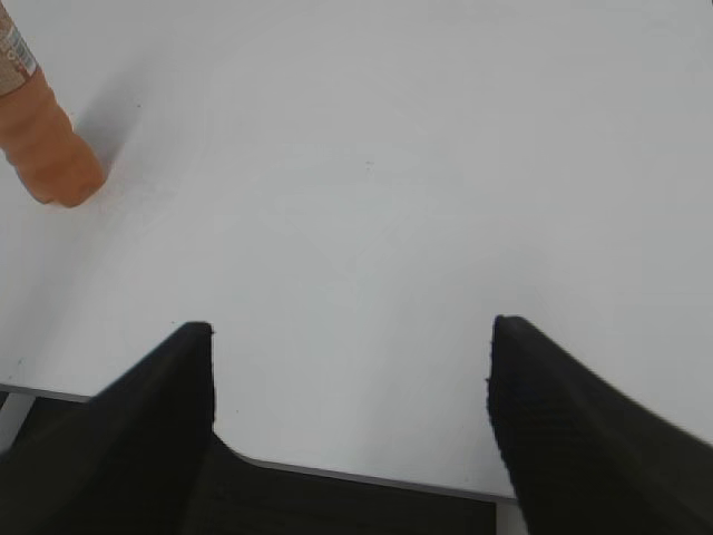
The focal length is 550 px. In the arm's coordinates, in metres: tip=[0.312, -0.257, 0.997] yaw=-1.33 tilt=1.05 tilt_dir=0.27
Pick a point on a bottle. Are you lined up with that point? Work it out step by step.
Bottle: pixel (58, 167)
Going straight down, the gripper lands at: (372, 534)
Offset right in the picture ≈ -0.232 m
Offset up in the picture ≈ 0.254 m
Picture right, in the arm's axes = (cos(yaw), sin(yaw)) = (cos(-1.33), sin(-1.33)) = (0.238, -0.971)
Picture up, in the arm's axes = (-sin(yaw), cos(yaw)) = (0.971, 0.238)
Move = offset right * picture right + offset up * picture up = -0.232 * (0.238, -0.971) + 0.254 * (0.971, 0.238) = (0.191, 0.286) m
New position = tip + move = (0.312, -0.257) + (0.191, 0.286) = (0.503, 0.029) m
Distance to move = sqrt(0.191^2 + 0.286^2) = 0.344 m
Lined up (within 0.02 m)? 0.344 >= 0.02, so no
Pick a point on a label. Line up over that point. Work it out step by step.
Label: pixel (18, 64)
Going straight down, the gripper lands at: (372, 534)
Offset right in the picture ≈ -0.210 m
Offset up in the picture ≈ 0.250 m
Picture right, in the arm's axes = (cos(yaw), sin(yaw)) = (cos(-1.33), sin(-1.33)) = (0.238, -0.971)
Picture up, in the arm's axes = (-sin(yaw), cos(yaw)) = (0.971, 0.238)
Move = offset right * picture right + offset up * picture up = -0.210 * (0.238, -0.971) + 0.250 * (0.971, 0.238) = (0.193, 0.263) m
New position = tip + move = (0.312, -0.257) + (0.193, 0.263) = (0.505, 0.006) m
Distance to move = sqrt(0.193^2 + 0.263^2) = 0.326 m
Already lined up (within 0.02 m)? 0.326 >= 0.02, so no
